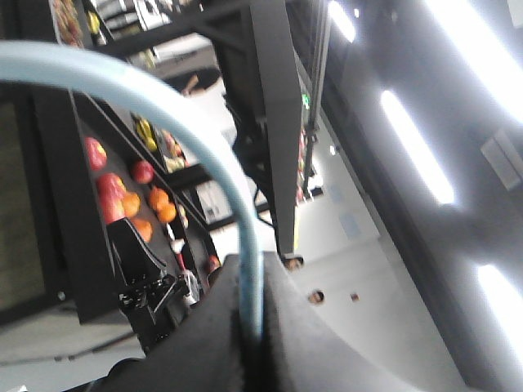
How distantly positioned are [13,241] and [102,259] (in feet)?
0.939

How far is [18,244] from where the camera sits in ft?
3.642

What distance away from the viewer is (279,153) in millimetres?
1403

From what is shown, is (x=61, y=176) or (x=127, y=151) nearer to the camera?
(x=61, y=176)

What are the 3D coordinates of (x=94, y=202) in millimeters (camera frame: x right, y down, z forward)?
(-416, 54, 1074)

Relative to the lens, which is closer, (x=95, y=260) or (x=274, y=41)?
(x=95, y=260)

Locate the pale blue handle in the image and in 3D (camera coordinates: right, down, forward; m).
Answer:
(164, 107), at (-0.012, -0.011, 0.058)

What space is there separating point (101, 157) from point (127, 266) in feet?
2.804

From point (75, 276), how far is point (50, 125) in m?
0.421

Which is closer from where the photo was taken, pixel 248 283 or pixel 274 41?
pixel 248 283

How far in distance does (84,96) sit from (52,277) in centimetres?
55.1

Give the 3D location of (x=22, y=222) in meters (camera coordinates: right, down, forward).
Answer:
(-0.633, 0.112, 1.130)

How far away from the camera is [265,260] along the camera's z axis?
0.117 metres

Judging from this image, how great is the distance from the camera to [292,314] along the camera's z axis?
0.272 ft

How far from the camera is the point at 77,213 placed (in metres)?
1.071

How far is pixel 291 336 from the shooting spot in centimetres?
7.5

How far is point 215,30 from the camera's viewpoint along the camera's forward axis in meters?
1.267

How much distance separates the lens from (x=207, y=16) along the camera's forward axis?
1.299 metres
